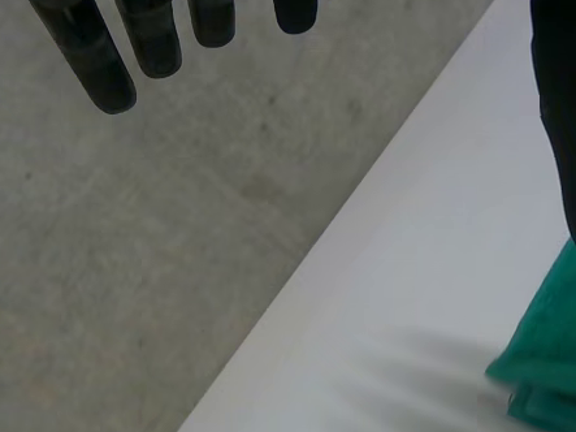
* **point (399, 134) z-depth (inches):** 28.6
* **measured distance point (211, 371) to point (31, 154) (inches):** 12.9
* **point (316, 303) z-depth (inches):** 21.3
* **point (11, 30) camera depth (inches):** 23.2
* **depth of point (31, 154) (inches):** 23.1
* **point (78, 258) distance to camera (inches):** 23.3
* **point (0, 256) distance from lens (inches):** 22.3
